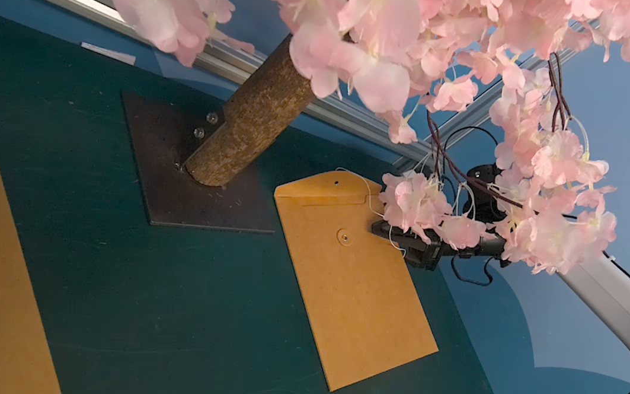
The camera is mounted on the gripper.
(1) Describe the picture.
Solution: An open brown envelope lies on a dark green surface beside an artificial tree with pink blossoms, with a black gripper-like device reaching its edge.
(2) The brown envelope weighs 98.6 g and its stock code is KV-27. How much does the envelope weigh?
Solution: 98.6 g
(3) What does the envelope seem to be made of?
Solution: brown paper
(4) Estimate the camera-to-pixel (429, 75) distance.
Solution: Relative to the camera, pixel (429, 75) sits at a depth of 31 cm.
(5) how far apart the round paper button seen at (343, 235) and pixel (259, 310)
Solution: Going straight from the round paper button seen at (343, 235) to pixel (259, 310) covers 19 cm.
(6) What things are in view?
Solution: envelope, pink flowers, trunk, metal base plate, black device, cables
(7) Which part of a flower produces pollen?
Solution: the anther
